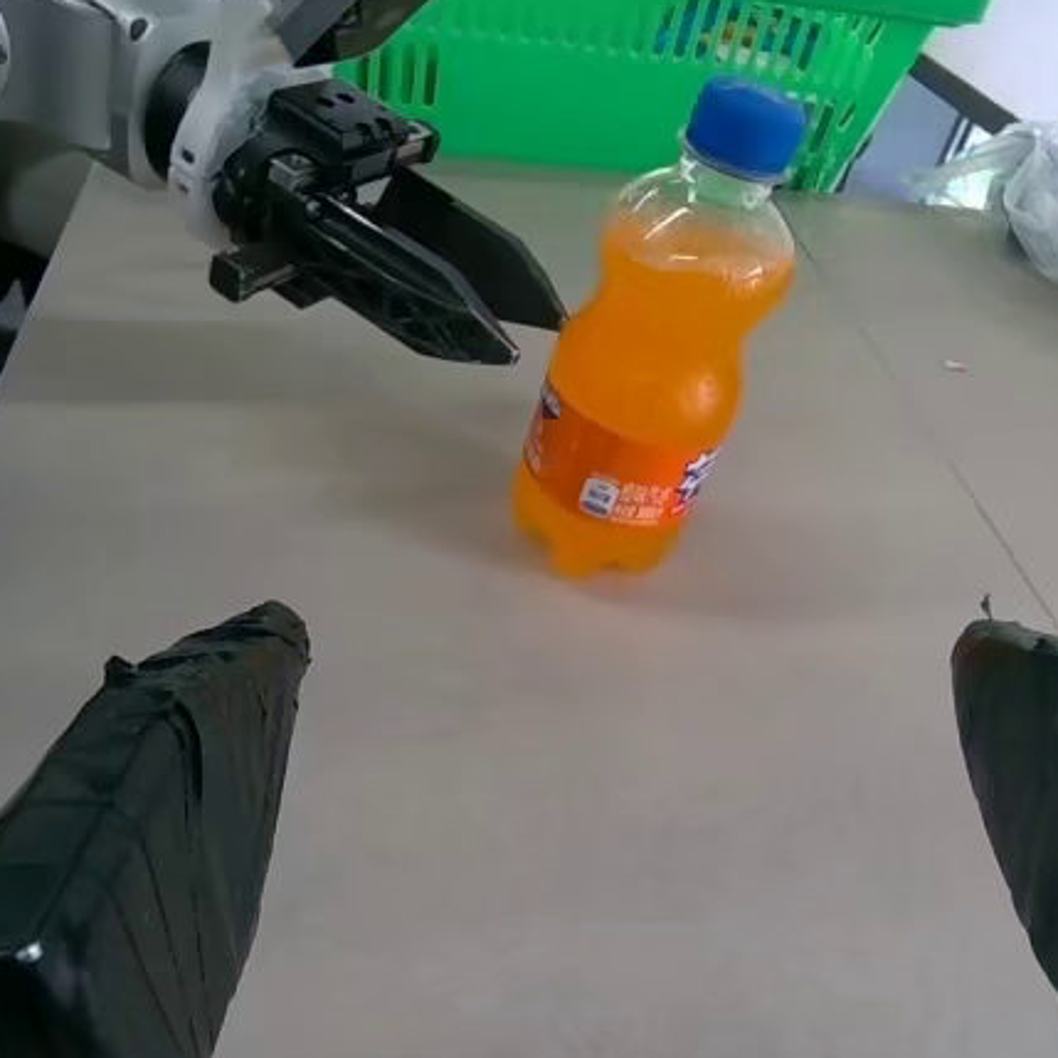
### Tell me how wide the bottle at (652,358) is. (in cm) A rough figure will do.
roughly 5 centimetres

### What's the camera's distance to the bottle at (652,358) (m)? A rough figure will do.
Maybe 0.27 metres.

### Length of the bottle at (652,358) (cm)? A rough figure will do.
Best guess, 16 centimetres.

